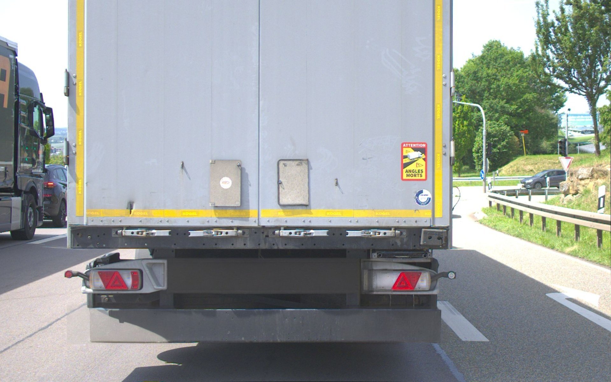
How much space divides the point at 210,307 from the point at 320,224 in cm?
148

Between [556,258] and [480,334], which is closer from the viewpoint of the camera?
[480,334]

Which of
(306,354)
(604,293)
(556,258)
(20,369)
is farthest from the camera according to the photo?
(556,258)

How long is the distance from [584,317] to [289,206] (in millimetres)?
5590

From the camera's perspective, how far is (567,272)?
17.1 m

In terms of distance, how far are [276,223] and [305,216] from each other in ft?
0.65

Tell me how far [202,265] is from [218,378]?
3.41ft

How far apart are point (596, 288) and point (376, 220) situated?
8.49 metres

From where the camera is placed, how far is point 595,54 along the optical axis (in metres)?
34.5

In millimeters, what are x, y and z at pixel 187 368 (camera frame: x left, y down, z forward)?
(872, 1356, 8215)

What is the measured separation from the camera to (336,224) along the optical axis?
7.05 m

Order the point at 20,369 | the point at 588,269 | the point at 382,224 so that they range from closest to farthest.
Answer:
1. the point at 382,224
2. the point at 20,369
3. the point at 588,269

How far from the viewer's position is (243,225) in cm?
707

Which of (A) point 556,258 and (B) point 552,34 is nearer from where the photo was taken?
(A) point 556,258

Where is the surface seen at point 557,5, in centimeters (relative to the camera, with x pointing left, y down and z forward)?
(-815, -578, 3502)

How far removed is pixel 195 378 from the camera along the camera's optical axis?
781 centimetres

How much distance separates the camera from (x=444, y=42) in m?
7.04

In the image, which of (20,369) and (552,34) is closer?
(20,369)

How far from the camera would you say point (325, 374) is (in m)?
8.15

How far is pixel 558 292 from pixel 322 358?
611 cm

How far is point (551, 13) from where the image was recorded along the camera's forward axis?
114ft

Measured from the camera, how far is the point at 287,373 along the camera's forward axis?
7569 millimetres

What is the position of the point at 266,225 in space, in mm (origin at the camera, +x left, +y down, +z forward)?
(243, 247, 7131)
